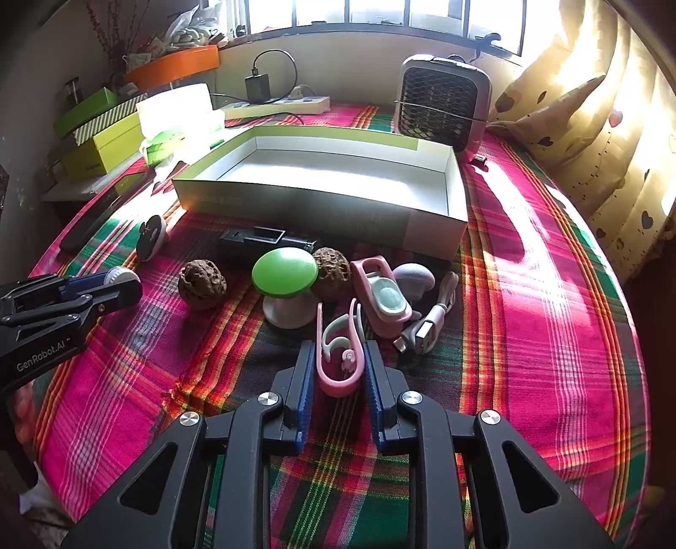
For this image, determine the depth of the black case at pixel (264,239). Measure in millimetres. Just the number. 157
Please tell me the depth of the small fan at pixel (442,110) as seen from the camera. Measure in millimetres. Just the number. 237
What is the Euclidean distance between the jar at pixel (121,275) and the spot at pixel (152,440)? Measure in millimetres. Just the number. 105
So how far is the pink holder at pixel (382,292) from the black case at pixel (264,239)? Measure in millimetres. Just the number. 81
Estimate the distance that separates the small fan at pixel (442,110) and the pink U-shaped clip at pixel (338,387). Measure in millimetres. Just the number. 307
Camera distance of the pink holder at pixel (382,292)? Measure in millimetres. Just the number. 128
